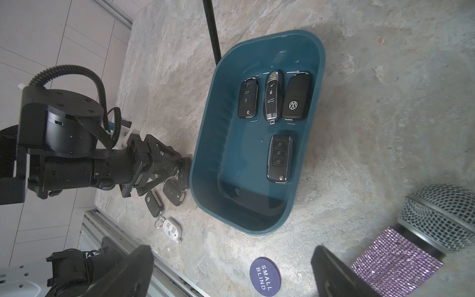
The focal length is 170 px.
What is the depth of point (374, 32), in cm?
22.0
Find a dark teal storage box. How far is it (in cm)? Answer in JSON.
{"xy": [233, 192], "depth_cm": 29.9}
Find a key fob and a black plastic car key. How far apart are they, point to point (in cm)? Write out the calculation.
Key fob: at (279, 159), depth ≈ 24.2 cm
Black plastic car key: at (248, 92), depth ≈ 29.3 cm
Gap in the image plane ≈ 11.6 cm
Depth gap = 29.3 - 24.2 = 5.1 cm
Straight-line distance = sqrt(gap in the image plane^2 + depth gap^2) = sqrt(11.6^2 + 5.1^2) = 12.7 cm
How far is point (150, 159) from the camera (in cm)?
29.4
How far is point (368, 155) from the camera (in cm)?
20.5
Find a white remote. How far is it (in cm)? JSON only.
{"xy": [172, 230], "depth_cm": 36.5}
